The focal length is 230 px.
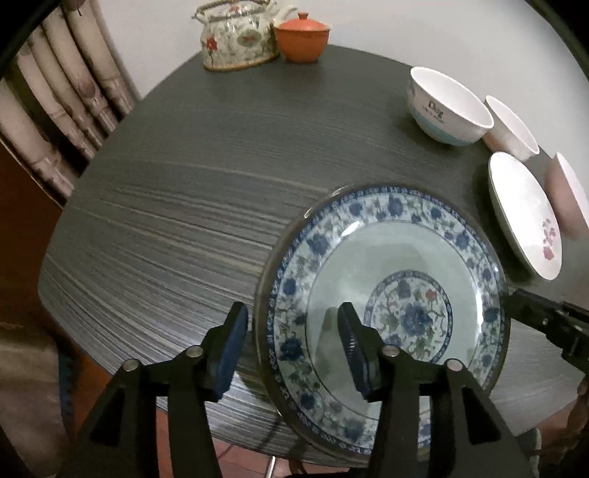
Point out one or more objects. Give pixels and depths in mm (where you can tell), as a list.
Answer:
- patterned curtain (54,110)
- dark round table (192,190): 178 mm
- blue floral plate (387,280): 142 mm
- orange lidded cup (301,37)
- floral teapot (239,37)

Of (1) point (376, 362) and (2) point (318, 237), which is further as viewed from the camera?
(2) point (318, 237)

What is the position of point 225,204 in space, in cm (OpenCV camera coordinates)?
(-5.4, -3.5, 17.3)

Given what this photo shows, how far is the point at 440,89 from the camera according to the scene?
7.57 inches

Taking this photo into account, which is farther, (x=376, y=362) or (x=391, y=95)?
(x=391, y=95)

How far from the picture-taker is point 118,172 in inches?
7.50

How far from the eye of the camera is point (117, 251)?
0.518 feet

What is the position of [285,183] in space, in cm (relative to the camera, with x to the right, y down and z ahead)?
(-0.7, -5.3, 18.0)

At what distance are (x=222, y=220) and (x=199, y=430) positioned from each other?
0.483 feet

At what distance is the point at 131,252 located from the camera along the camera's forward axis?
0.518ft

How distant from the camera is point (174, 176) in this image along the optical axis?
184 mm

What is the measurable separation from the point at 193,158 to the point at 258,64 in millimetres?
216

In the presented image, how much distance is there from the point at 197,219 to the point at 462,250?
0.211 meters

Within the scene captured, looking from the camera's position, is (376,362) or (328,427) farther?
(328,427)

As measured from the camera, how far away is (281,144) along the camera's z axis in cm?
19.6

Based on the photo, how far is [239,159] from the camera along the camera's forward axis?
0.190m

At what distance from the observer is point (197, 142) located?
0.200 metres

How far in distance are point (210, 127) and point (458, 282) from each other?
0.274m
